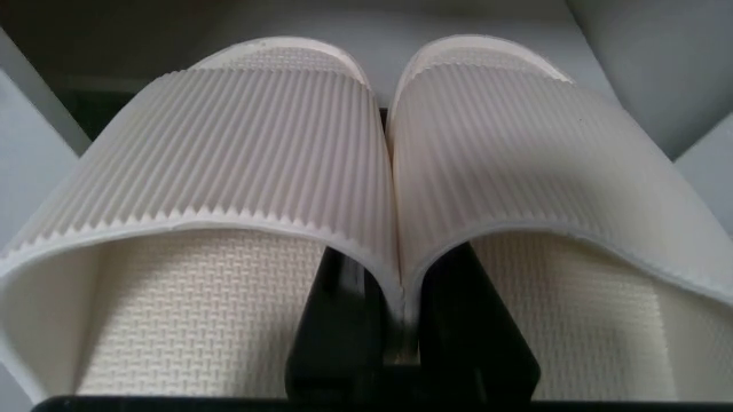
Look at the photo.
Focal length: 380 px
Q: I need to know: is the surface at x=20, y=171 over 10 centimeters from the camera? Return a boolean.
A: True
